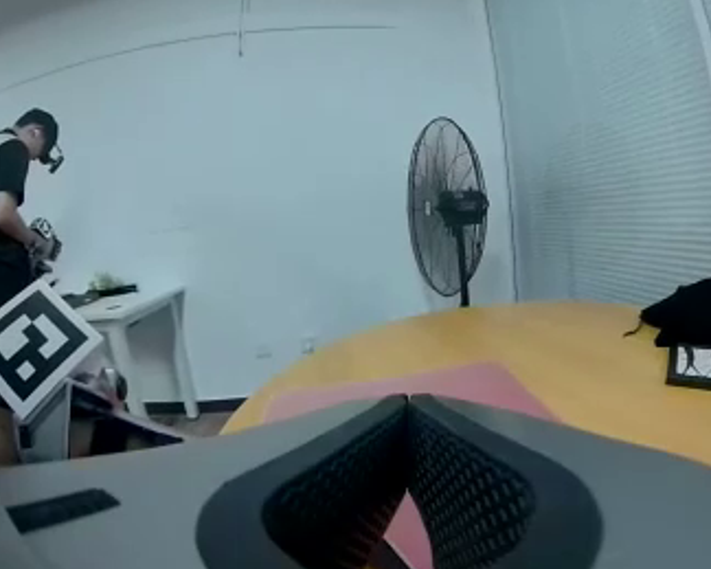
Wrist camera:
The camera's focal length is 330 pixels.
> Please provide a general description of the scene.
The view looks past a dark gripper over a yellow table with a pink sheet on it, in a room with pale walls. A black fan stands beyond the table, and dark items rest at its right edge. On the left, a person in a dark cap stands near a white table, with a black-and-white patterned square in front.
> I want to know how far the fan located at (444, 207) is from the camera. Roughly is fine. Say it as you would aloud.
Four feet.
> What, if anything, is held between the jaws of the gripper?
Nothing appears to be held.
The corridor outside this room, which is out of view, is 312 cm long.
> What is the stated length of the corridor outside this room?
The stated length of the corridor is 312 cm.
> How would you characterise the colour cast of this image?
The image has a cool, bluish cast, most noticeable on the walls.
